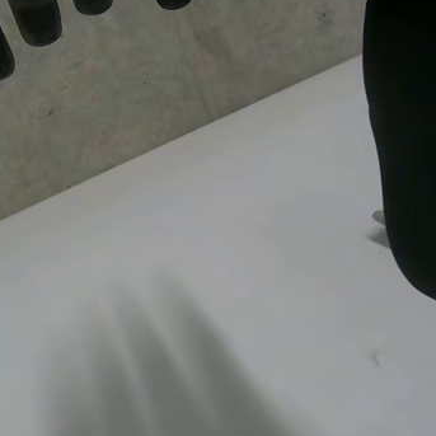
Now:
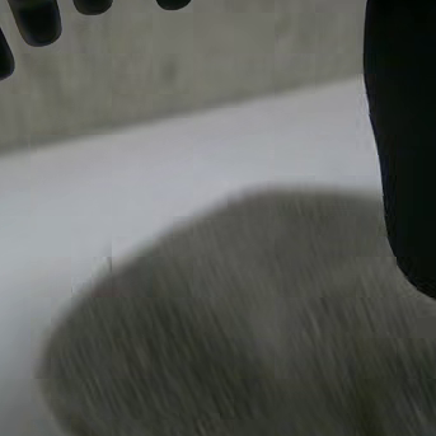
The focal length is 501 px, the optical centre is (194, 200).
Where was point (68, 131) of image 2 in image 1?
[243, 97]
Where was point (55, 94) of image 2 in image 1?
[227, 64]
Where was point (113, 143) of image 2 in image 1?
[292, 96]
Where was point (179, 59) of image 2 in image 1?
[333, 6]
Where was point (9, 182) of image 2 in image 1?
[218, 145]
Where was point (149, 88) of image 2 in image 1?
[309, 40]
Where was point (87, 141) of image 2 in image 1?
[264, 102]
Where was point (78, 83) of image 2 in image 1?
[245, 49]
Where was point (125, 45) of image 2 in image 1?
[281, 3]
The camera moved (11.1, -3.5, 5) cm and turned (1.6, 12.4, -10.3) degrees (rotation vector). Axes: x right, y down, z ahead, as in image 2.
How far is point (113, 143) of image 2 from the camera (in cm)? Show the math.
In image 1: (292, 96)
Lens distortion: small
Without the rotation = (292, 96) rotated by (-1.6, -12.4, 10.3) degrees = (198, 122)
Disparity in x = 198 - 113 = 85 px
Pixels from centre = 198 - 194 = 4 px
Depth = (focal length * move right - pixels from centre * move ahead) / disparity = (501 * 11.1 - 4 * 5) / 85 = (5561.1 - 20) / 85 = 5541.1 / 85 = 65.2 cm
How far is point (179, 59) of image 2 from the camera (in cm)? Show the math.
In image 1: (333, 6)
Lens distortion: small
Without the rotation = (333, 6) rotated by (-1.6, -12.4, 10.3) degrees = (250, 47)
Disparity in x = 250 - 179 = 71 px
Pixels from centre = 250 - 194 = 56 px
Depth = (focal length * move right - pixels from centre * move ahead) / disparity = (501 * 11.1 - 56 * 5) / 71 = (5561.1 - 280) / 71 = 5281.1 / 71 = 74.4 cm
